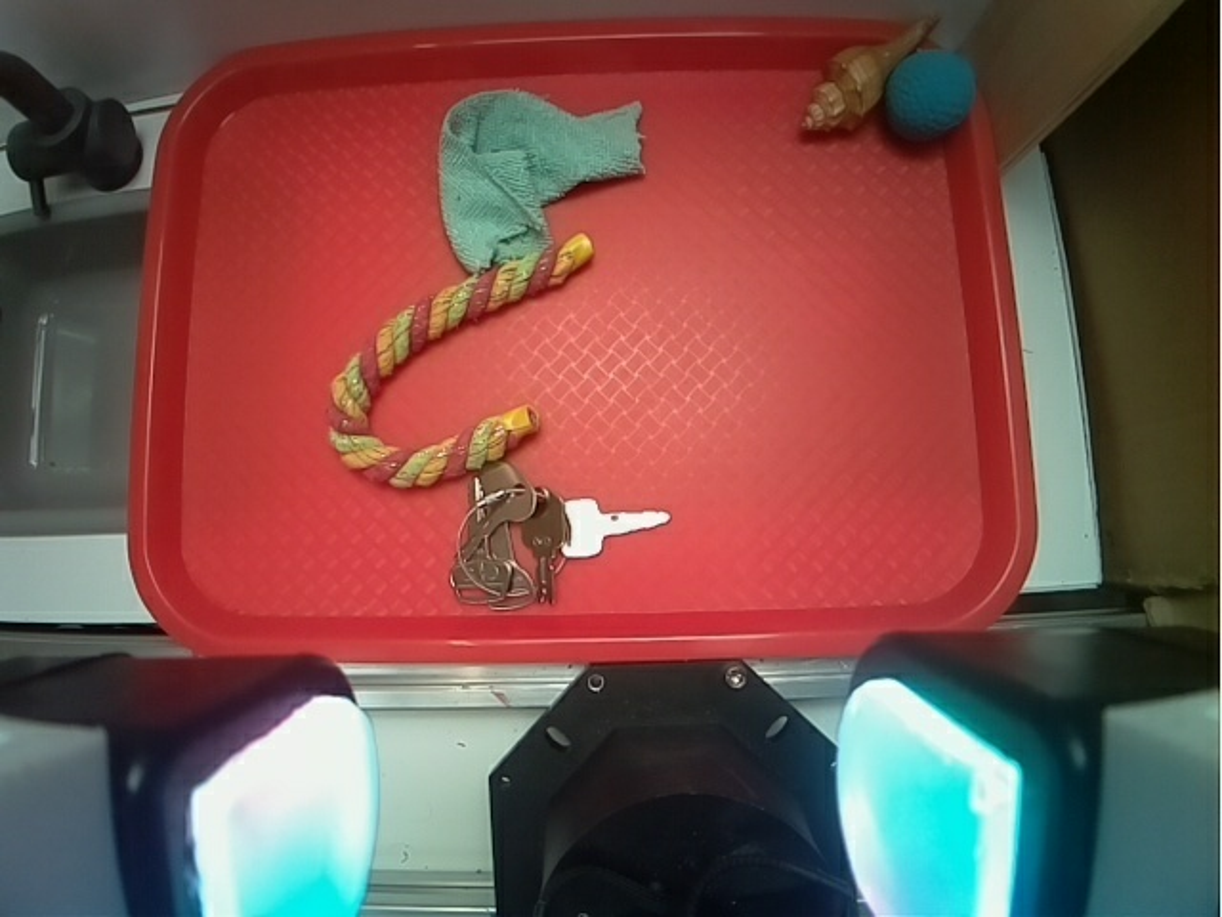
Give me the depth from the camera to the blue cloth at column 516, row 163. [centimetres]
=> approx. 28.3 cm
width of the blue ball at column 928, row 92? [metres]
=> approx. 0.040 m
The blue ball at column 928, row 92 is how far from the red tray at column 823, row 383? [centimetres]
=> approx. 13.7 cm
